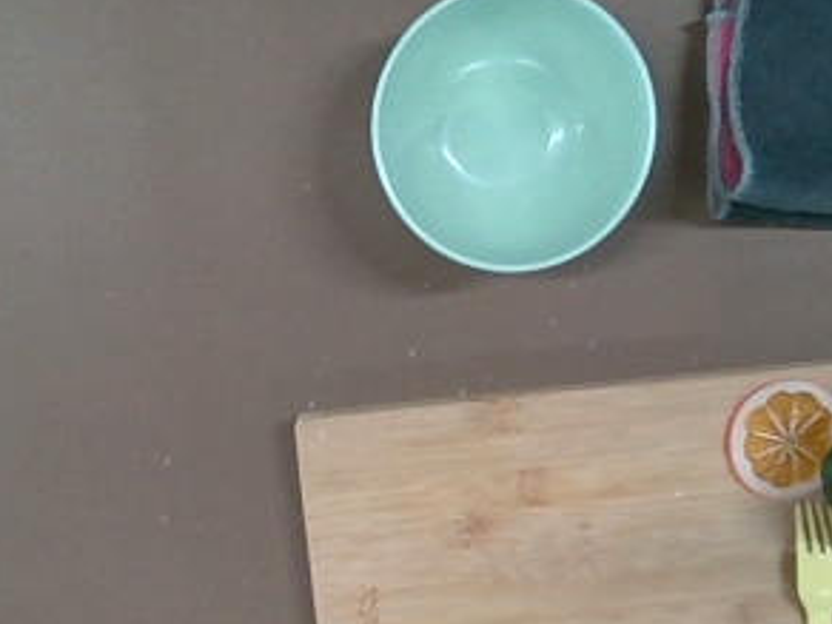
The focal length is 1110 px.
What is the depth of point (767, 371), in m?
0.523
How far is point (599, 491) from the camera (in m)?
0.530
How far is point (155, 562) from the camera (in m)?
0.550
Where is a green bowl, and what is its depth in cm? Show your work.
Pixel: (517, 115)
Edges: (371, 126), (656, 126)
Apparent span = 656 - 371 = 285 px
Actual span ~ 12.0 cm
Distance from the camera = focal length * actual span / apparent span = 1110 * 12.0 / 285 = 46.7 cm
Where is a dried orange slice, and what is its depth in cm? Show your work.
Pixel: (790, 423)
Edges: (758, 494), (803, 382)
Apparent span = sqrt((803 - 758)**2 + (494 - 382)**2) = 121 px
Actual span ~ 5.7 cm
Distance from the camera = focal length * actual span / apparent span = 1110 * 5.7 / 121 = 52.3 cm
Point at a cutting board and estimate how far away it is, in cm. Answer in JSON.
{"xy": [557, 602], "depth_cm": 54.1}
